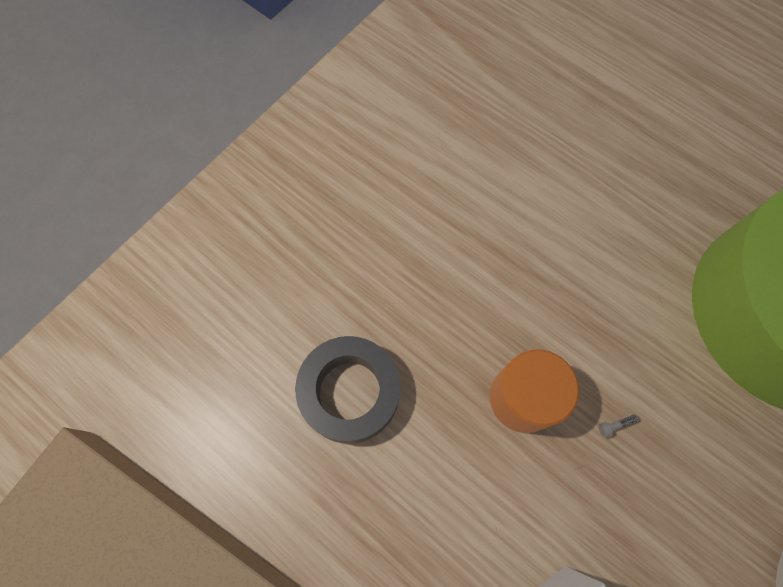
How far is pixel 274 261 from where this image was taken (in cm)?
32.4

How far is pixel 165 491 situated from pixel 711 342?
292 millimetres

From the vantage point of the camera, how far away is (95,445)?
273 millimetres

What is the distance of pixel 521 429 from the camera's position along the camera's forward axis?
28.2 centimetres

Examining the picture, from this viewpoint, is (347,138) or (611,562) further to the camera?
(347,138)

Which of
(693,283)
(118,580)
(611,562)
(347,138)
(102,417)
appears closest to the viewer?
(118,580)

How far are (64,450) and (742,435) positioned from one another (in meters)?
0.34

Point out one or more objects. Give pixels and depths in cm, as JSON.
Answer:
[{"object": "bolt", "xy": [616, 425], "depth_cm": 29.0}]

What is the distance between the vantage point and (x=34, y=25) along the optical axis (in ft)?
4.65

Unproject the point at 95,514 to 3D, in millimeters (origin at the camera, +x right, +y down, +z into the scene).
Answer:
(-133, 99, 254)

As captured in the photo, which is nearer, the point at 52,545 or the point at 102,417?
the point at 52,545

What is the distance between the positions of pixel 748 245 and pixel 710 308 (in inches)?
1.53

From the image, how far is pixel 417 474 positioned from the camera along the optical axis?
0.29 metres

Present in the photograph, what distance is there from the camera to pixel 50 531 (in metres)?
0.25

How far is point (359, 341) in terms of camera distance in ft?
0.95

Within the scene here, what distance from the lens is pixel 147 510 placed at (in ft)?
0.83

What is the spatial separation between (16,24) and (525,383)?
5.537ft

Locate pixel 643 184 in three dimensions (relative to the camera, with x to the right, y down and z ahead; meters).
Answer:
(0.152, -0.066, 0.342)
